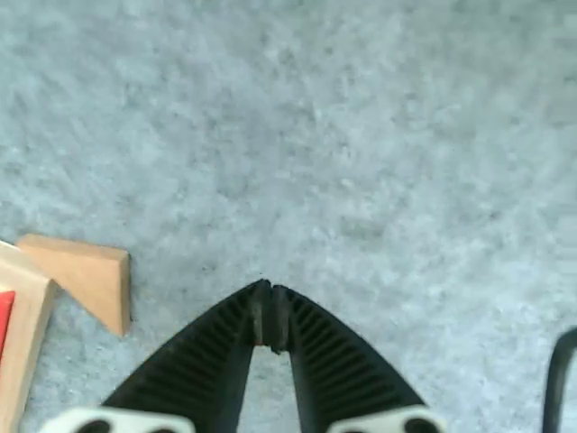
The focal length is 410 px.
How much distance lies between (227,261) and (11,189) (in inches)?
2.87

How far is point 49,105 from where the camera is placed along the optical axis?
117mm

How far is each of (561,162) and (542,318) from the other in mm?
60

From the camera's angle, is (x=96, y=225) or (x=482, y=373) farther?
(x=482, y=373)

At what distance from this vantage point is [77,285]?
0.452 ft

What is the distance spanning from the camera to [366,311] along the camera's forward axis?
14.7cm

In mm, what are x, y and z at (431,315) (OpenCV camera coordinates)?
(47, 35, 146)

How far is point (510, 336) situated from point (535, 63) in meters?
0.096

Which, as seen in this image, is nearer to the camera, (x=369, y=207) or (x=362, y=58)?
(x=362, y=58)

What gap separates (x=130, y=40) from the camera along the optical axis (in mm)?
107

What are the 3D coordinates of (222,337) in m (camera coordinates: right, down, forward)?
(-0.018, 0.029, 0.098)

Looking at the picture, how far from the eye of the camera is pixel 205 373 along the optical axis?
8.7cm

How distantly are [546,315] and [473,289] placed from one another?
2.9 cm

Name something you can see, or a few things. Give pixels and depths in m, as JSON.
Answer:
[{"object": "brown triangle", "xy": [82, 273], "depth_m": 0.135}]

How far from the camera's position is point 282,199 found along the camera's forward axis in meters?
0.127

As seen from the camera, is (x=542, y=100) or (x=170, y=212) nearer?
(x=542, y=100)

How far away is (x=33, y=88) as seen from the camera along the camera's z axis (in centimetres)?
11.5

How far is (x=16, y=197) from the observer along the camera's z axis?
0.133 metres
